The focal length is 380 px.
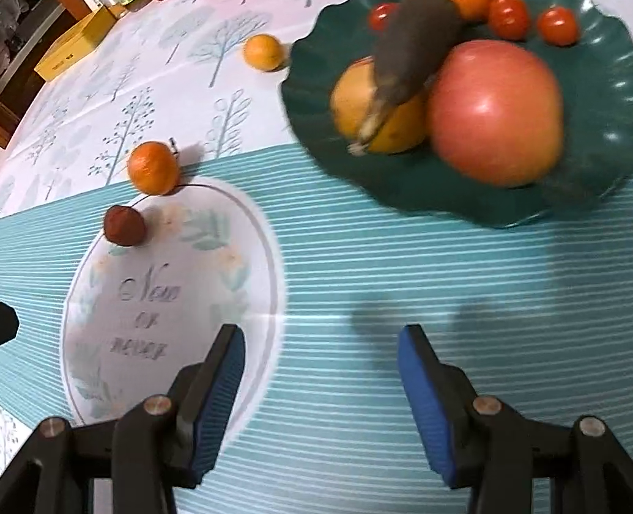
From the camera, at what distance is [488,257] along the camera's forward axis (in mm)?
164

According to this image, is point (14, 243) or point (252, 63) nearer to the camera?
point (252, 63)

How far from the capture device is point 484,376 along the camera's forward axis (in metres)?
0.145

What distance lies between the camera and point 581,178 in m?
0.142

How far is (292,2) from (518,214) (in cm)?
31.9

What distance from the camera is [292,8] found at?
0.312 m

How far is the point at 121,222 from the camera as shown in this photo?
0.747 feet

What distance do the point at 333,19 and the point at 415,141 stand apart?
0.141 metres

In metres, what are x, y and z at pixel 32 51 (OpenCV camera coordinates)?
(-1.215, -0.847, 1.061)

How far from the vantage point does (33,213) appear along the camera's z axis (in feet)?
1.136

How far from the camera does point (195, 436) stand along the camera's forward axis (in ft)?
0.238

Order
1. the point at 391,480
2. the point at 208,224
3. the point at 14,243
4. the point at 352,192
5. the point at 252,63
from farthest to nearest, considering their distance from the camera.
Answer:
the point at 14,243 > the point at 252,63 > the point at 208,224 > the point at 352,192 > the point at 391,480

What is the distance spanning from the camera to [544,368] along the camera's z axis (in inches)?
5.36

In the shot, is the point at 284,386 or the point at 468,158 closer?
the point at 468,158

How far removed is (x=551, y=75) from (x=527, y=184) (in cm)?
5.1

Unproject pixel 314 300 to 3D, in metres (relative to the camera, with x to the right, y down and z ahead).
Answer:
(-0.001, 0.022, 0.187)

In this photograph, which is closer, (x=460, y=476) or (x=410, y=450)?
(x=460, y=476)

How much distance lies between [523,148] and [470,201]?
0.038 meters

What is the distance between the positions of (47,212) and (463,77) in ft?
1.340

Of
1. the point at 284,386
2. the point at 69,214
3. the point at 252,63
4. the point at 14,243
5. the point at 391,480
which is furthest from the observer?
the point at 14,243

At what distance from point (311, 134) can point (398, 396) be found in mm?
144

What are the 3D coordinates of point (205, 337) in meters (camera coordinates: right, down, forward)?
(-0.063, 0.046, 0.201)

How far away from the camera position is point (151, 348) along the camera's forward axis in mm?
212
